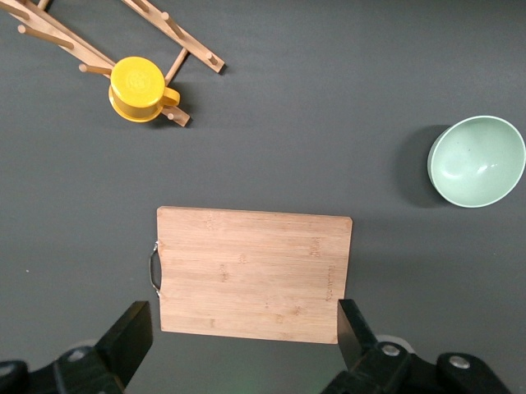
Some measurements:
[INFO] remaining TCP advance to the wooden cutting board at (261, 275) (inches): 15
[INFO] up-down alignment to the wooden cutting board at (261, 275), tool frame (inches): down: 4
